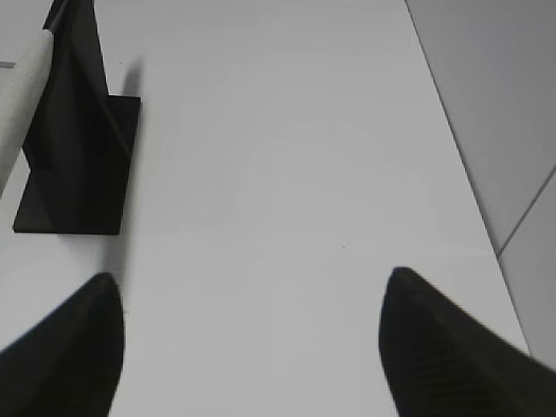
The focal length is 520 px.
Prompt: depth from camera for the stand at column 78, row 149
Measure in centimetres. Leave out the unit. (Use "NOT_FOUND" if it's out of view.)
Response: 38.5

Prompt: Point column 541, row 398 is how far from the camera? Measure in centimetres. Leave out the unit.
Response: 7.3

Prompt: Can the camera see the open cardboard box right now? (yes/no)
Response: No.

